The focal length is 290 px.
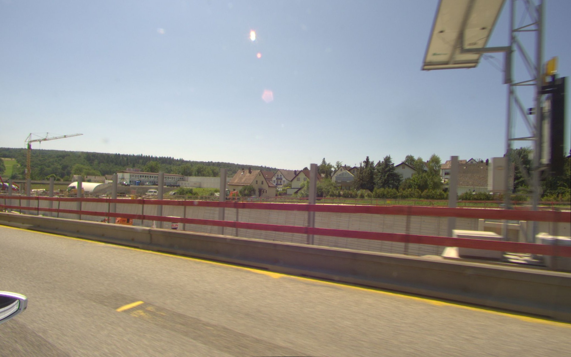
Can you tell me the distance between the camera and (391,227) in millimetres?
30581

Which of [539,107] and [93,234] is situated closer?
[539,107]

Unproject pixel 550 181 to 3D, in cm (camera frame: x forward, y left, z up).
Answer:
(569, -515, 5)

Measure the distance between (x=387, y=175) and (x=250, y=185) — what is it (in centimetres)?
3473

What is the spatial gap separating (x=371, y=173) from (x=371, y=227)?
1859 inches

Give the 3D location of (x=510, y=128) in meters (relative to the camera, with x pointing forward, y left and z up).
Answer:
(5.48, -4.21, 1.00)

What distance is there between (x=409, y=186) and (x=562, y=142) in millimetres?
61285

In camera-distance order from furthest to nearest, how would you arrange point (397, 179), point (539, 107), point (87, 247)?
point (397, 179) → point (87, 247) → point (539, 107)

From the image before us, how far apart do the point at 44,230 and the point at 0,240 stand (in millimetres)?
2178

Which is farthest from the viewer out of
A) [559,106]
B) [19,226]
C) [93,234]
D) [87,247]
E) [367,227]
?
[367,227]

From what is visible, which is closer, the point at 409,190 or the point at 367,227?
the point at 367,227

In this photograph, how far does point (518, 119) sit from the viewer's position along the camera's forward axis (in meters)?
5.54

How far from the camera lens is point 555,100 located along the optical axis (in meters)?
4.72

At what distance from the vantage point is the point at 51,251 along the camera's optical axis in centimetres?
698

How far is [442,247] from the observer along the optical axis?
27.7 meters

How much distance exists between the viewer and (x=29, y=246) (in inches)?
300

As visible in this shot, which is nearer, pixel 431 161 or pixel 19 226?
pixel 19 226

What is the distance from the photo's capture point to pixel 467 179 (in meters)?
57.1

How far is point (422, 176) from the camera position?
62.5 meters

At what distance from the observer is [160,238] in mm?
7174

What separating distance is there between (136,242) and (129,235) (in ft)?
1.55

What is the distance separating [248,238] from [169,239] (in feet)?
110

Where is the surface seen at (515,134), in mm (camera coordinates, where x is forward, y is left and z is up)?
(5516, -4339, 905)
